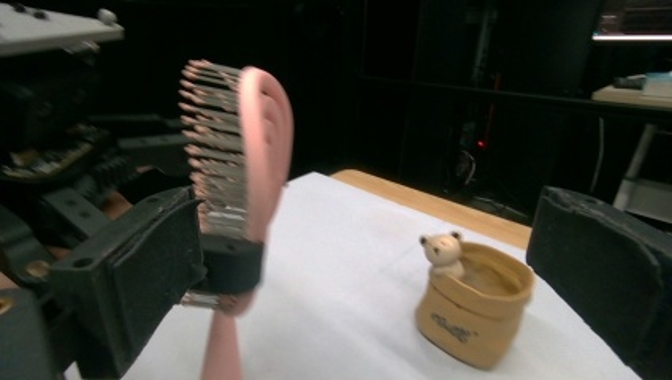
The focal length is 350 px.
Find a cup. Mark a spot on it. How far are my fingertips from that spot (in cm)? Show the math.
Where the fingertips would meet: at (362, 216), depth ≈ 11.2 cm
Cup: at (474, 312), depth ≈ 26.0 cm
Forward = object depth - fingertip depth = 26.0 - 11.2 = 14.8 cm
Right of the fingertips ≈ 9.7 cm
Down from the fingertips ≈ 8.5 cm
Total distance = √(forward² + right² + down²) = √(14.8² + 9.7² + 8.5²) = 19.6 cm
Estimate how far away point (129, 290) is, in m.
0.062
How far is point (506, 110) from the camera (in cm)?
178.2
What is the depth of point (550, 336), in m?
0.305
